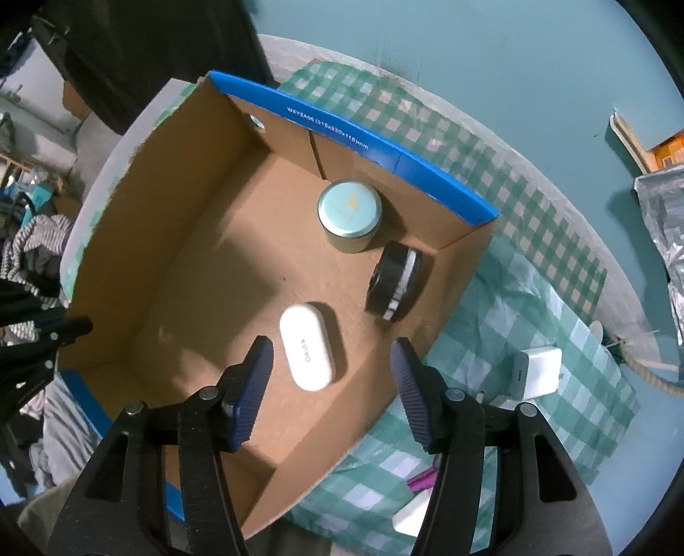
Input: What depth does the camera see the white charger block at (537, 372) at? Reply in plain English.
Output: I'd say 7.1 inches.
Input: What distance separates the round green tin at (349, 215) from the camera? Reply in plain English.
Output: I'd say 6.7 inches.
Input: What depth does the camera see the open cardboard box at (141, 274) at? Reply in plain English.
Output: Its depth is about 8.3 inches.
Input: Distance, the green checked cloth at (513, 308) to the white oval case at (307, 352)? Reply in plain English.
Output: Somewhere around 7.9 inches.
Input: In this picture, how far from the camera is the green checked cloth at (513, 308)? Reply in plain English.
Output: I'd say 8.4 inches.
Input: Say whether the white oval case at (307, 352) is located less than 20 inches from the camera that shot this. Write 1 for yes and 0 for no.
Output: 1
Input: depth check: point (246, 71) beyond point (522, 244)? Write 1 for yes and 0 for no.
Output: 1
